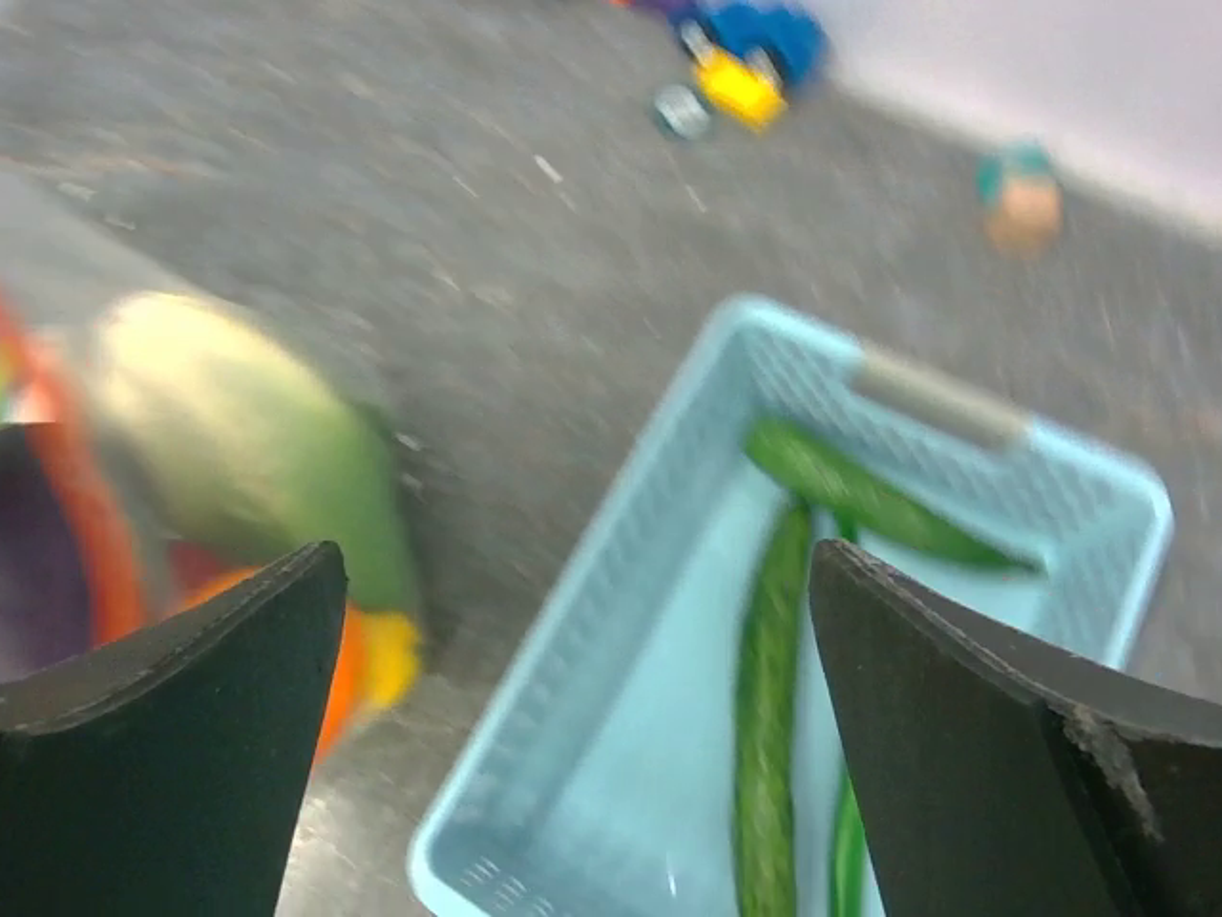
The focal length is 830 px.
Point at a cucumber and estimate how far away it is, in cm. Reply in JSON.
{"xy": [812, 469], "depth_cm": 41.2}
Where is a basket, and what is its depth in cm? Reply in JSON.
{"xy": [575, 826], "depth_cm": 39.0}
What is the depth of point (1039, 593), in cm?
40.8
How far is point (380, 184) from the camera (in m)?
0.537
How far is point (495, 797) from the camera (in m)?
0.351
